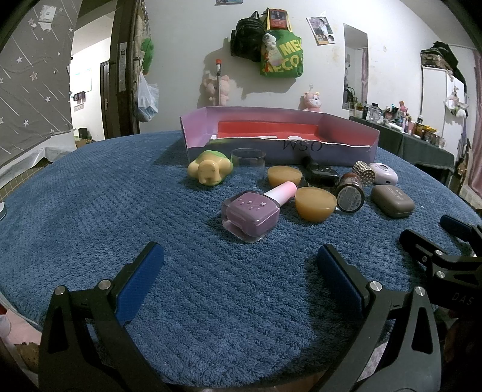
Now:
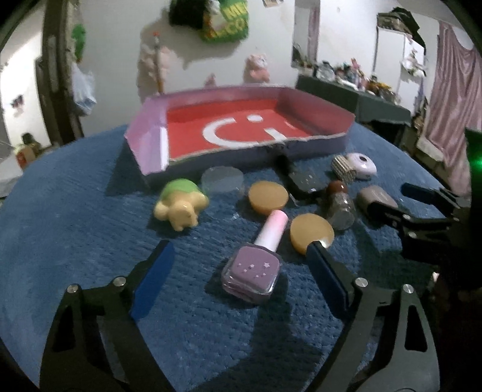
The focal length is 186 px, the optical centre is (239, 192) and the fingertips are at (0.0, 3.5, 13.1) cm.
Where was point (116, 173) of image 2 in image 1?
[166, 154]
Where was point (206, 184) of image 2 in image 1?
[234, 157]
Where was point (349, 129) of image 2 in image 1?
[377, 148]
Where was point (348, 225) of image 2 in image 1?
[355, 205]
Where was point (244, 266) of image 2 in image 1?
[243, 200]
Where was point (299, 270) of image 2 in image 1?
[298, 229]
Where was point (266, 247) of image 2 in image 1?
[268, 196]
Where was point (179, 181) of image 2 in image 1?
[213, 151]
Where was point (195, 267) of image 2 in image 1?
[206, 208]
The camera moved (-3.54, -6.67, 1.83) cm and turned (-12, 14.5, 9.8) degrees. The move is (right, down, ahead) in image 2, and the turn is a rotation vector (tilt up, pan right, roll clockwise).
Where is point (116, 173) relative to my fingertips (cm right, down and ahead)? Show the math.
In image 1: (166, 154)
Lens distortion: large, but it mostly cancels out here
Corrected for the turn = (166, 154) rotated by (12, -14.5, -9.8) degrees = (86, 122)
Disparity in y = 122 − 173 = -51 px
Pixels from centre = 122 − 192 = -70 px
Depth = (focal length × move down − pixels from centre × move ahead) / disparity = (186 × (-6.67) − (-70) × 1.83) / (-51) = (-1240.62 − (-128.1)) / (-51) = -1112.52 / (-51) = 21.8 cm
Right of the camera ≈ -17.1 cm
Down from the camera ≈ -2.6 cm
From the fingertips = (right, down, depth) − fingertips = (-17.1, -2.6, 21.8) − (0.0, 3.5, 13.1) = (-17.1, -6.1, 8.7) cm
Would closing now pinch that exact spot? no
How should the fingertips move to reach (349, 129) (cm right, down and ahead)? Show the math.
In image 1: (377, 148)
Lens distortion: too large to triangulate
Depth by eye ≈ 25.0 cm
Right of the camera ≈ 17.8 cm
Down from the camera ≈ -10.1 cm
From the fingertips = (right, down, depth) − fingertips = (17.8, -10.1, 25.0) − (0.0, 3.5, 13.1) = (17.8, -13.6, 11.9) cm
Would closing now pinch that exact spot? no
